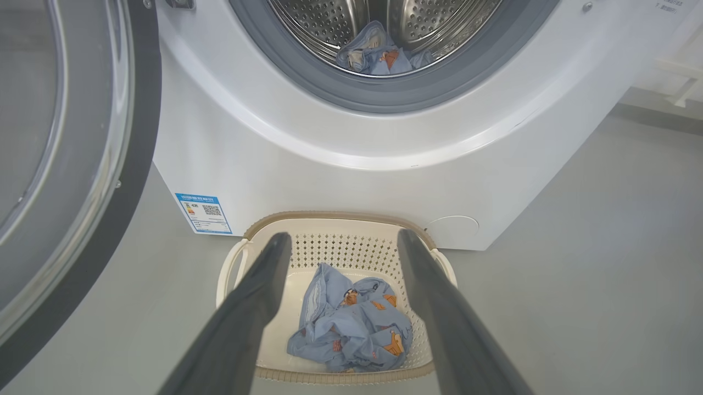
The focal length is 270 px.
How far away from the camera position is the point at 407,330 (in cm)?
40.8

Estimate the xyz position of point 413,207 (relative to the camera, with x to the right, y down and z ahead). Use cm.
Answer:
(10.6, 3.0, 44.3)

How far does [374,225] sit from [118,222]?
1.048ft

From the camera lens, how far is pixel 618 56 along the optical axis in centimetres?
26.1

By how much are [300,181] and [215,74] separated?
0.17 metres

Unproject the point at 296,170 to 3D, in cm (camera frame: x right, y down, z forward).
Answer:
(-7.4, -2.6, 37.5)

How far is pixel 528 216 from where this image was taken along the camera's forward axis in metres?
0.64

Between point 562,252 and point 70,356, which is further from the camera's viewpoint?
point 562,252

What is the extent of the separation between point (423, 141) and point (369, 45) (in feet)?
0.63

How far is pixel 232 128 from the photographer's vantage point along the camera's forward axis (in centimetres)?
32.6

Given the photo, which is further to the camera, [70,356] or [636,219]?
[636,219]

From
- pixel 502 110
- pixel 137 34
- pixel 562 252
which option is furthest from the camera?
pixel 562 252

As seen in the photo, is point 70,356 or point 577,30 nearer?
point 577,30

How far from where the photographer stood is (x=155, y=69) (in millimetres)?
230

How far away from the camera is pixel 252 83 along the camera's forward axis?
30.4 centimetres

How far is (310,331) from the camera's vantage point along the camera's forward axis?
14.12 inches

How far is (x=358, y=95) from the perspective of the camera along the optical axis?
317 mm

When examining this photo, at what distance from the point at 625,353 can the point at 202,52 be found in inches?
31.20

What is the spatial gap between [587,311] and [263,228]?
0.61 metres

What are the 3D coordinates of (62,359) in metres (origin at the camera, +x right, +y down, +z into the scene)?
(-0.409, 0.244, 0.354)

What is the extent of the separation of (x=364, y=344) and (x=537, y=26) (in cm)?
41.6

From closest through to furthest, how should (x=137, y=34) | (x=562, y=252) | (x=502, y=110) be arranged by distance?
(x=137, y=34), (x=502, y=110), (x=562, y=252)

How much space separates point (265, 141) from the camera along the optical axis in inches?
13.33
